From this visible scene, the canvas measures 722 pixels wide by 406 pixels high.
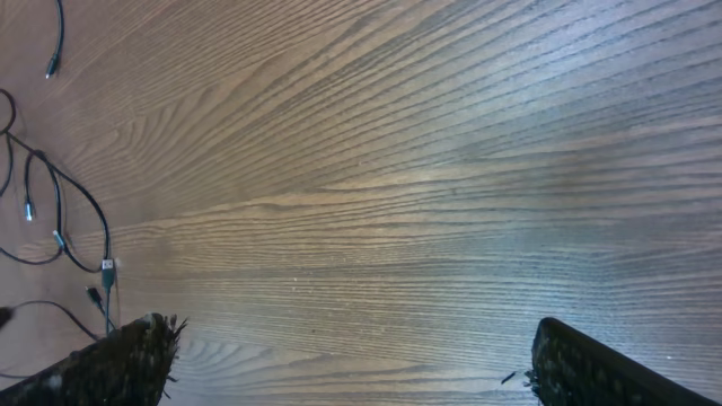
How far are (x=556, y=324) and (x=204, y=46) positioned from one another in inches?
14.96

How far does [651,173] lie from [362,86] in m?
0.20

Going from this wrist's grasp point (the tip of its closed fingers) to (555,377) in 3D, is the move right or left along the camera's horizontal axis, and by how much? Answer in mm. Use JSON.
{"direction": "right", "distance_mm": 47}

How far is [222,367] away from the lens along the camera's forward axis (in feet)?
1.47

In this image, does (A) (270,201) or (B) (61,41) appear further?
(B) (61,41)

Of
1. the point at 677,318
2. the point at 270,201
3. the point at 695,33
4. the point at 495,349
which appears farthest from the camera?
the point at 270,201

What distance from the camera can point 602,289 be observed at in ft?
0.76

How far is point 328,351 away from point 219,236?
17.0 cm

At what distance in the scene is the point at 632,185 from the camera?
0.21 m

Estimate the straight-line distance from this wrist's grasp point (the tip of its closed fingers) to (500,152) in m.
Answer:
0.19

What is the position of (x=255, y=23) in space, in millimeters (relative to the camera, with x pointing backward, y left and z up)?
(-322, 90, 157)

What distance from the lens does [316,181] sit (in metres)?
0.32

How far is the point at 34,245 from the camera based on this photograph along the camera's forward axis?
65.7cm

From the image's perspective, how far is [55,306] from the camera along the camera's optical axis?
2.178 feet

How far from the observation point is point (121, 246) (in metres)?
0.51

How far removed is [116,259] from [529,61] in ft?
1.87

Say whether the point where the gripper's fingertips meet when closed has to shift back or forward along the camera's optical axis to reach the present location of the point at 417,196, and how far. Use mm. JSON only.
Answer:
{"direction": "forward", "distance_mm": 185}

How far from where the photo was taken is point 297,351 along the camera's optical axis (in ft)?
1.24

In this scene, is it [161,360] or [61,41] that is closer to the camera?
[161,360]

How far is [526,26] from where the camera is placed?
0.22 meters

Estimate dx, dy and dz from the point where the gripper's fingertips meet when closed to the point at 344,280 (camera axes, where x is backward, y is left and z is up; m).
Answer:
(-0.235, 0.012, -0.036)

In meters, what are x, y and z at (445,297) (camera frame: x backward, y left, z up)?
(-0.286, -0.068, -0.075)

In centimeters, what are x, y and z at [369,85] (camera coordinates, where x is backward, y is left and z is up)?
(-28.1, -0.9, 8.9)

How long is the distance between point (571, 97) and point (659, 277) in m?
0.12

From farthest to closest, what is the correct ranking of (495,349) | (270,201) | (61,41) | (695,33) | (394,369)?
(61,41) > (270,201) > (394,369) > (495,349) > (695,33)

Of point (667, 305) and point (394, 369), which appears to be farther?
point (394, 369)

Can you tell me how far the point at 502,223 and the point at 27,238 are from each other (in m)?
0.82
